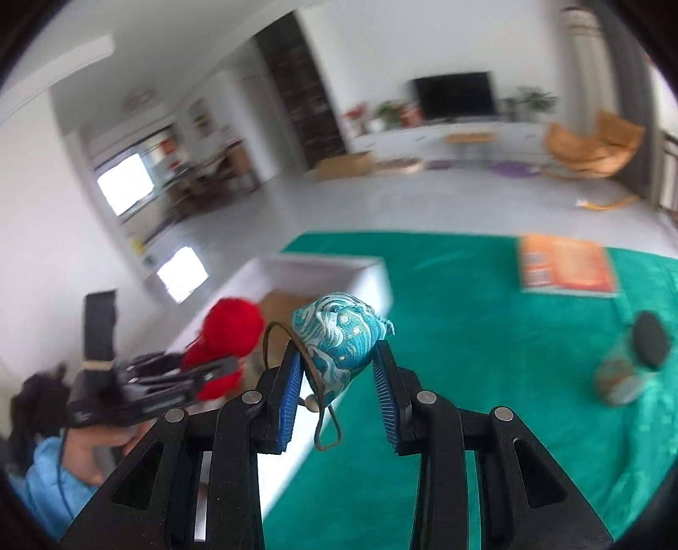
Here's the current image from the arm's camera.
Distance of the spot at <238, 232> from the lens?
1: 2.79 m
2: 4.87 m
3: 8.50 m
Answer: 1: 2.79 m
Distance of the spot at <195, 141> from the lens?
1: 2.58 m
2: 4.10 m
Answer: 2: 4.10 m
Distance of the spot at <250, 81> from the lens?
1: 0.93 m
2: 3.24 m
3: 1.41 m
4: 2.14 m
Answer: 2: 3.24 m
